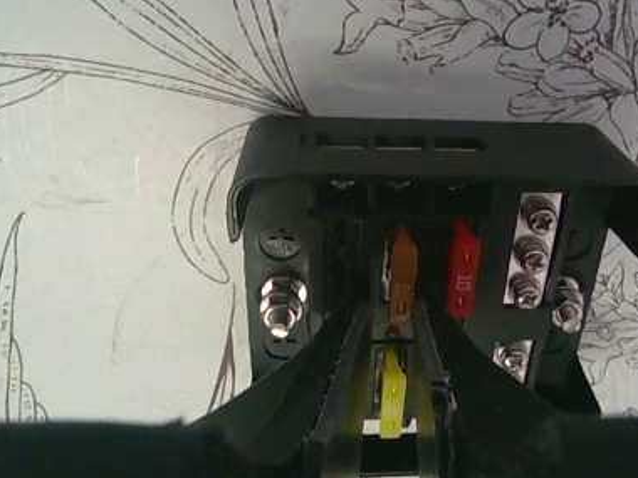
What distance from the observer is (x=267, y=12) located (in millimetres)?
142

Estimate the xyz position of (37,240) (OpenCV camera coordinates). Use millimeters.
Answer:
(-68, 0, 171)

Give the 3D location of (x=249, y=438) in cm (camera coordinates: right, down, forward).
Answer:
(-0.7, 2.2, 7.3)

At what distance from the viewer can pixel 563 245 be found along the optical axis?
0.14 metres

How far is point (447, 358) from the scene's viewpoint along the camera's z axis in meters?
0.10

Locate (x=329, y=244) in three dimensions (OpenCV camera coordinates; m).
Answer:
(0.003, 0.001, 0.141)

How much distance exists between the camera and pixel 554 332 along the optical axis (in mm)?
152

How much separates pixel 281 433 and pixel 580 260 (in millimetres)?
95

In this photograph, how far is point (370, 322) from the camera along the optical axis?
5.35 inches

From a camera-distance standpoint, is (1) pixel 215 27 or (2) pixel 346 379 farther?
(1) pixel 215 27

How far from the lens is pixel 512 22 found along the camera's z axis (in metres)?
0.14

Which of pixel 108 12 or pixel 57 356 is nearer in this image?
pixel 108 12

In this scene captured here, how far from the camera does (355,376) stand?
108 millimetres

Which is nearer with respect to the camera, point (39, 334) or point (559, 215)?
point (559, 215)

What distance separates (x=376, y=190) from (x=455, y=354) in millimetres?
45

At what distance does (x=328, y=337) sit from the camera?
0.11 metres

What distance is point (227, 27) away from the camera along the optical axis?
0.472 ft

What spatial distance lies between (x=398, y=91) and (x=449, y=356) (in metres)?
0.07

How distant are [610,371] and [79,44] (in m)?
0.17

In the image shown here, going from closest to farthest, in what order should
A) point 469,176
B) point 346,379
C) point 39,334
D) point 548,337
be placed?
point 346,379 < point 469,176 < point 548,337 < point 39,334

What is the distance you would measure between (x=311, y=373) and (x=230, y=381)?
4.08 inches

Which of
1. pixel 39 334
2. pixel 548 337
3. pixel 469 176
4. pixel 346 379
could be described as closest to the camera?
pixel 346 379

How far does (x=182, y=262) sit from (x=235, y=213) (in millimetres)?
47
